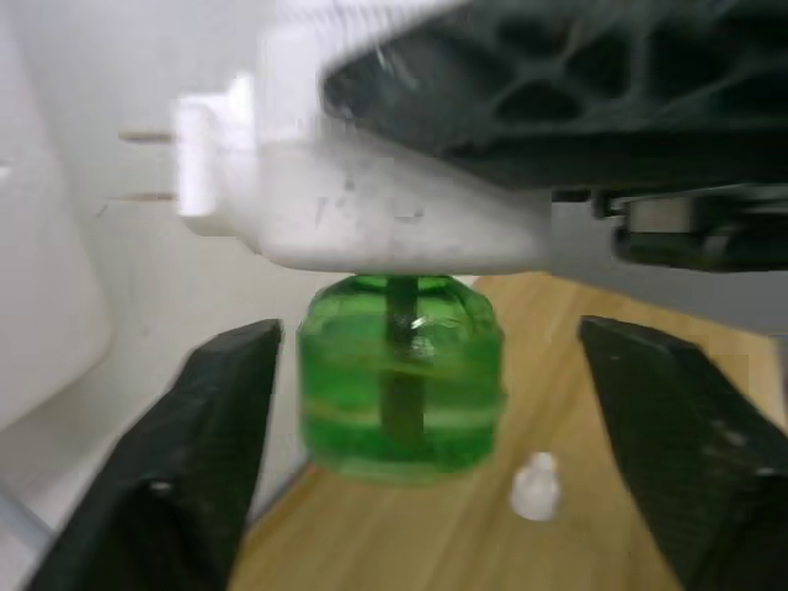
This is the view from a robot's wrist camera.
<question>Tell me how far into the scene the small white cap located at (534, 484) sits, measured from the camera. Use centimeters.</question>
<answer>31.2</answer>
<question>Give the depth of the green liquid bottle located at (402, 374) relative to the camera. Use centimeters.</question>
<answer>8.2</answer>
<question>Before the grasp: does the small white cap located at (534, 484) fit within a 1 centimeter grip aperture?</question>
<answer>No.</answer>
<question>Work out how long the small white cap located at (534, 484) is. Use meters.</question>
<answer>0.043</answer>
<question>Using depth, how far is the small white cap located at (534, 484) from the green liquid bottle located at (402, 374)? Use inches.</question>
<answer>10.6</answer>
